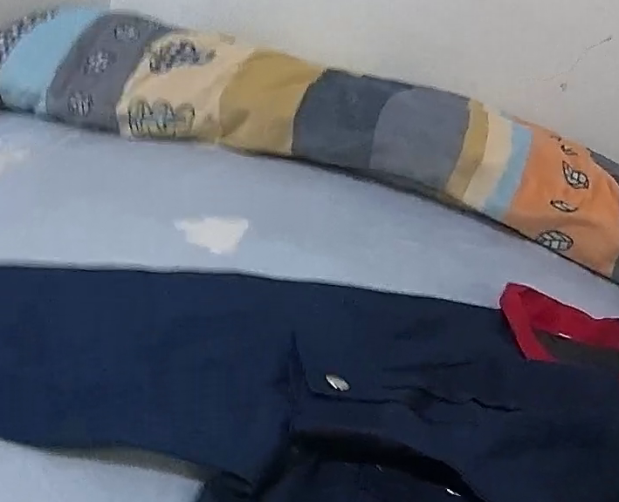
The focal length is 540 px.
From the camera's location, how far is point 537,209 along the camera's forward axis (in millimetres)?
695

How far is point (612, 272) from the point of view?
67.9cm

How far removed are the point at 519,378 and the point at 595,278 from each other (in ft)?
1.191

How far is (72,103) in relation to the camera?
30.76 inches

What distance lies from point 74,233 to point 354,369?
328 mm

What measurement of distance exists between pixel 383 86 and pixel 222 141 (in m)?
0.250

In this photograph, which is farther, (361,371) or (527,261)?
(527,261)

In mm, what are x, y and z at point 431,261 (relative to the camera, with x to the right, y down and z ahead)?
(139, 9, 608)

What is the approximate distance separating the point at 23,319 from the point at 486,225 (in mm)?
599

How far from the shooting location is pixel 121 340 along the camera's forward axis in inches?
15.42

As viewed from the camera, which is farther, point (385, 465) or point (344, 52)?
point (344, 52)

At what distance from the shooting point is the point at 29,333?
15.01 inches

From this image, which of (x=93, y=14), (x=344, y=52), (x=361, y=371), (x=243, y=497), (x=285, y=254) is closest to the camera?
(x=243, y=497)

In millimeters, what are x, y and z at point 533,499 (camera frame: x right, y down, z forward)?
(155, 158, 311)

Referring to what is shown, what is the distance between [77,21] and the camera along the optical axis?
0.818 metres

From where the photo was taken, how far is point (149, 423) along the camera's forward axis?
0.310 m

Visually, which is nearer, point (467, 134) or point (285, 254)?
point (285, 254)

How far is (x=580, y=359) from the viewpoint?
0.474 metres

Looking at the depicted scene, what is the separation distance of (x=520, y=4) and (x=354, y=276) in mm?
897

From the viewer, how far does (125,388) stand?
343mm

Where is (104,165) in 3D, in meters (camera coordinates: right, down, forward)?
(-0.275, -0.129, 0.697)

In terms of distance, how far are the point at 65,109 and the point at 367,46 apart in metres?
0.687

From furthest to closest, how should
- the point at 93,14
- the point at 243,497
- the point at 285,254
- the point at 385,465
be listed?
the point at 93,14, the point at 285,254, the point at 385,465, the point at 243,497
